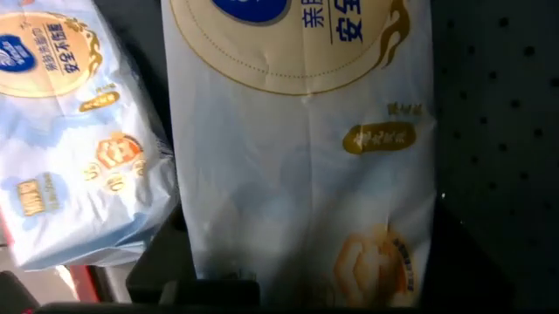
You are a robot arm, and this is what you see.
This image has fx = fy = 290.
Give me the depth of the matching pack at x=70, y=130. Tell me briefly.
Roughly 15.4 centimeters from the viewpoint.
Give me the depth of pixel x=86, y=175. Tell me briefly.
Roughly 14.6 centimeters from the viewpoint.
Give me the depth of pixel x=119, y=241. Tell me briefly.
Roughly 14.1 centimeters from the viewpoint.
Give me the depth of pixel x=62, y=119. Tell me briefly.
Roughly 15.5 centimeters from the viewpoint.
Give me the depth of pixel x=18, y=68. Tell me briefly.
Roughly 16.0 centimeters from the viewpoint.
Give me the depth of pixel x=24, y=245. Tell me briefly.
Roughly 13.2 centimeters from the viewpoint.
